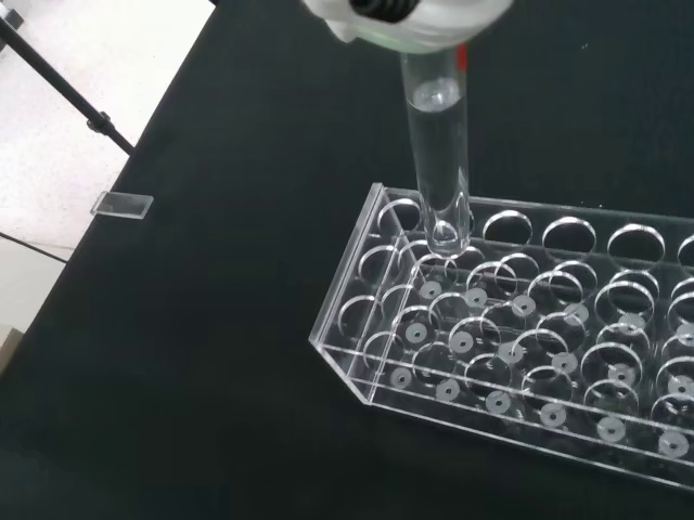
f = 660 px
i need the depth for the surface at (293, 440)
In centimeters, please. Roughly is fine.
Roughly 33 centimeters.
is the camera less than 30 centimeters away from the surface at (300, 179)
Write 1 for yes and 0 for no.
0
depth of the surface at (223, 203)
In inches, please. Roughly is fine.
Roughly 17 inches.
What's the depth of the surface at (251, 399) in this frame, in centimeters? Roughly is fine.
Roughly 35 centimeters.
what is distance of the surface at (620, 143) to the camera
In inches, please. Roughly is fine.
Roughly 14 inches.
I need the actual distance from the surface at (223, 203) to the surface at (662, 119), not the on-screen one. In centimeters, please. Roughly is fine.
Roughly 26 centimeters.
